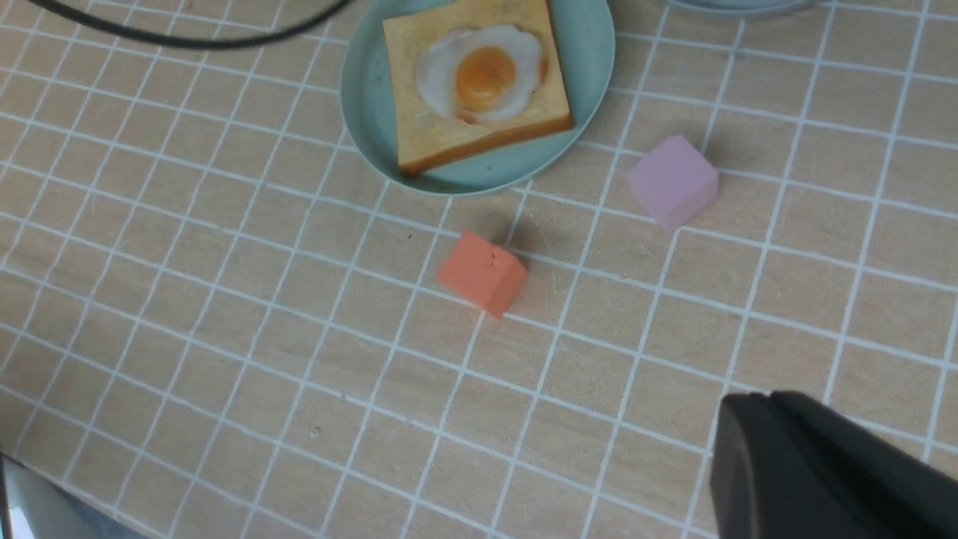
From the camera's view, which side of the orange cube near [483, 274] faces away from the pink cube near [673, 178], right or left, so a sideways reach there won't hit the pink cube near [673, 178]?

left

For the pink cube near [673, 178] to be deleted by the crop, which half of the frame should be trimmed off, right or left?

right

